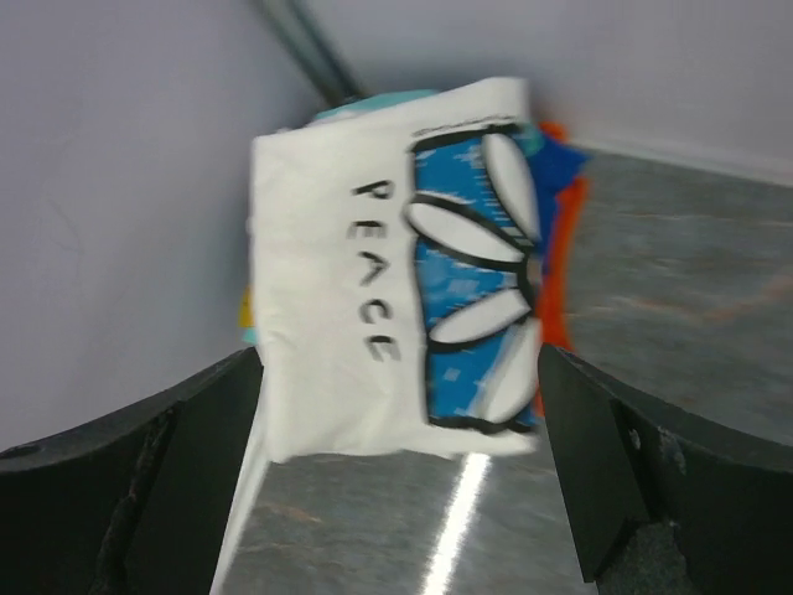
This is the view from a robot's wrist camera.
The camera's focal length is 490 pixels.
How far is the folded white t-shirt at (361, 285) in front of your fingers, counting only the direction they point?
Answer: 16.0 cm
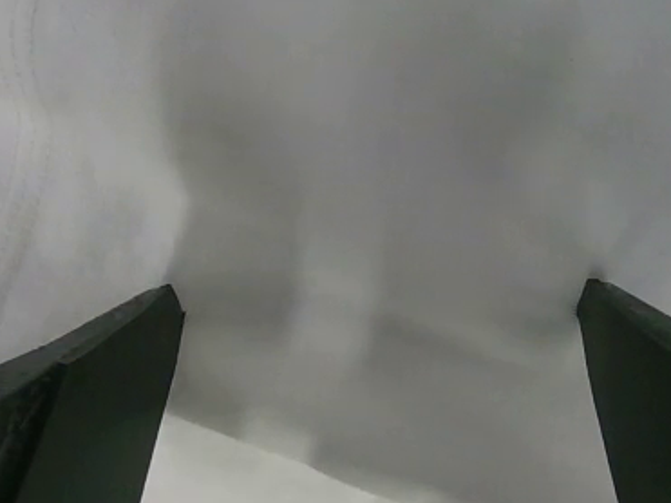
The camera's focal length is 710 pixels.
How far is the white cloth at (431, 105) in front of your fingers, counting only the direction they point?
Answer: 2.5 cm
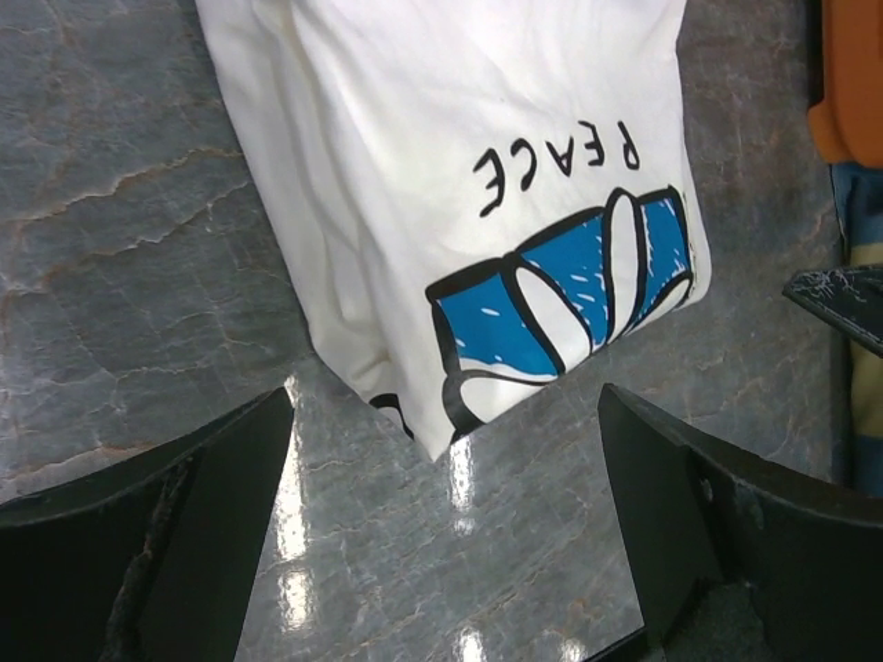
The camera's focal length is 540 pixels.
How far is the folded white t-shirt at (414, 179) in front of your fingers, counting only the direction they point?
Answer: 9.8 cm
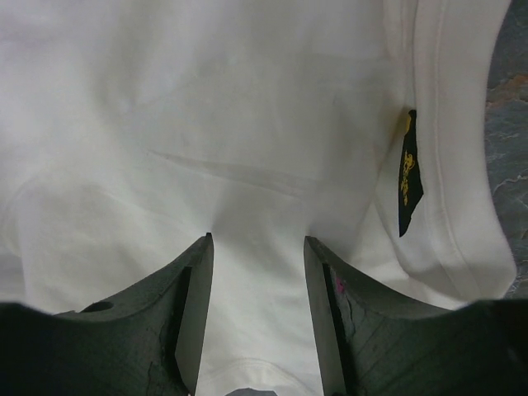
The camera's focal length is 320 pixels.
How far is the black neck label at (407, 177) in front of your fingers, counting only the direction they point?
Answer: 0.7 cm
